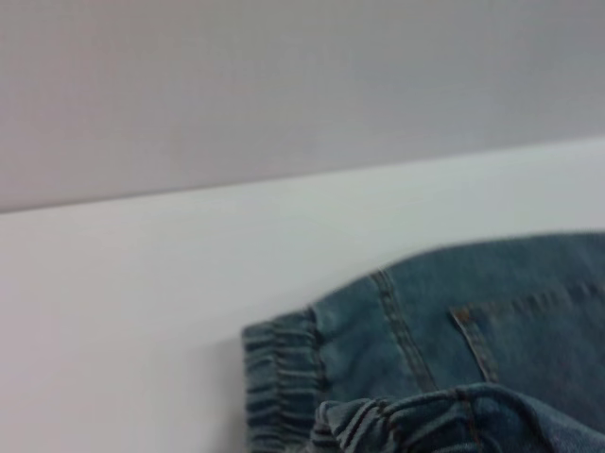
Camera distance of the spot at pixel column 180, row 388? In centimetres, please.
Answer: 32.0cm
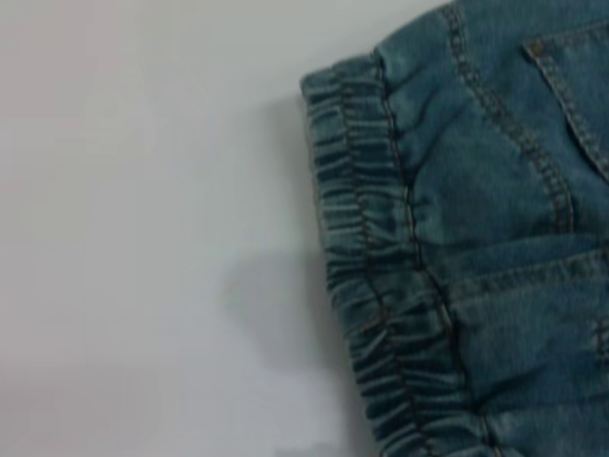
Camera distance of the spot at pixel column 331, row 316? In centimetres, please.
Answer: 26.3cm
